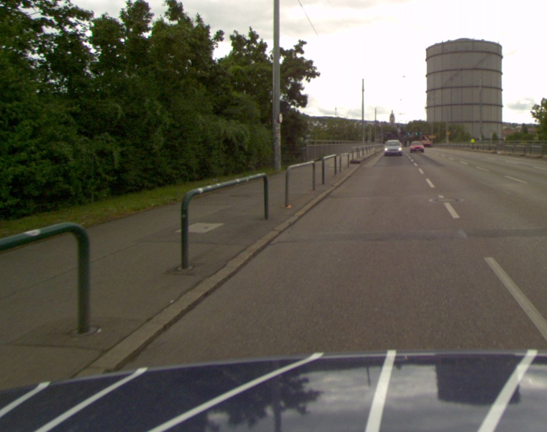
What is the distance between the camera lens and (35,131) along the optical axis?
881 centimetres

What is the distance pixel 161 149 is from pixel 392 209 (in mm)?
6662

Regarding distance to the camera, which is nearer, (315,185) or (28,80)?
(28,80)

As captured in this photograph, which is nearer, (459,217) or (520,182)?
(459,217)

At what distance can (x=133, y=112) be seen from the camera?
1109cm

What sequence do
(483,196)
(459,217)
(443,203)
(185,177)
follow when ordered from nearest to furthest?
(459,217), (443,203), (483,196), (185,177)

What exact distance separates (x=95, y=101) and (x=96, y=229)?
13.3 feet

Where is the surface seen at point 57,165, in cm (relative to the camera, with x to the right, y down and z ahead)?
(-466, -129, 1126)

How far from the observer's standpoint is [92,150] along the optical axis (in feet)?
32.8

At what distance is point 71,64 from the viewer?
1114 centimetres

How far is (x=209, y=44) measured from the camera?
15.2 m

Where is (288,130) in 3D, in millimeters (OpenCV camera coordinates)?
(1112, -5369, 26670)

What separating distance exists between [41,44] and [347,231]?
6.45 metres

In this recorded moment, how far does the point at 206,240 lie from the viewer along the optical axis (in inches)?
289

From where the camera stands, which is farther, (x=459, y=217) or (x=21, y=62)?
(x=21, y=62)

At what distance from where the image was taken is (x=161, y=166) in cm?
1293

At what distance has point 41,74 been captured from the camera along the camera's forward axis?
1078 cm

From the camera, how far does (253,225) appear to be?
8.27 m

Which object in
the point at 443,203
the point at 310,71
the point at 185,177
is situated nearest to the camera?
the point at 443,203

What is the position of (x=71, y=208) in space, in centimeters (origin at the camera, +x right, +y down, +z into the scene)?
(-395, -29, 1032)

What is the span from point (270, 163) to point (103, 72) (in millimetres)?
11802

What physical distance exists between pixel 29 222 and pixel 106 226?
1779mm

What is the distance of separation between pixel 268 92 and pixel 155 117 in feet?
37.6
